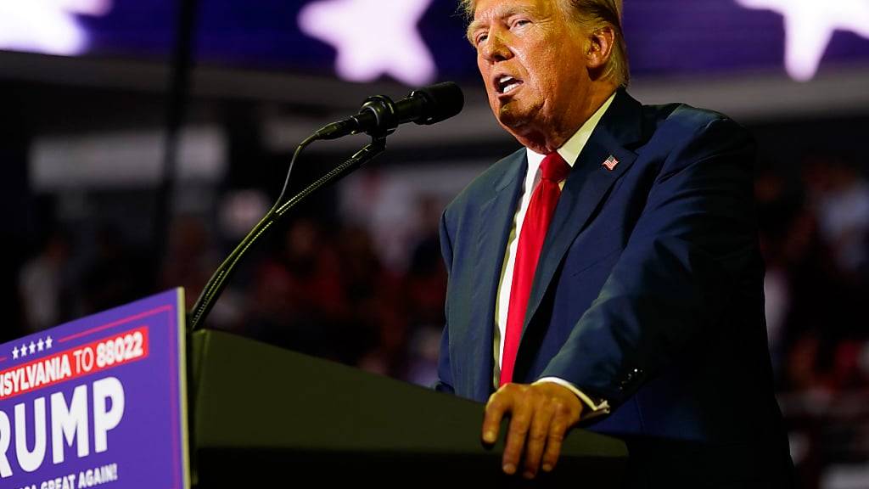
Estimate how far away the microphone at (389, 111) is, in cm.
668.8
